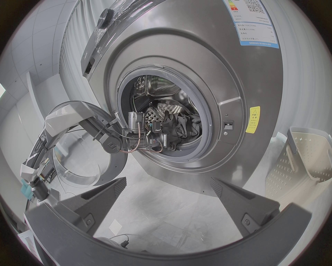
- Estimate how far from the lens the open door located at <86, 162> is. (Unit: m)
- approx. 0.334 metres
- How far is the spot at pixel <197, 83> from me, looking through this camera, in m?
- approx. 0.143 metres
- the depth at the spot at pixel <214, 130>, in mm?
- approx. 181 millimetres
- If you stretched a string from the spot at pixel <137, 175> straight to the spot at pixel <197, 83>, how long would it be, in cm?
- approx. 78.1 centimetres
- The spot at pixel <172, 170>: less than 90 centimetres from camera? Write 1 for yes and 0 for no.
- 1
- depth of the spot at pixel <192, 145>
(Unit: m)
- approx. 0.322 metres
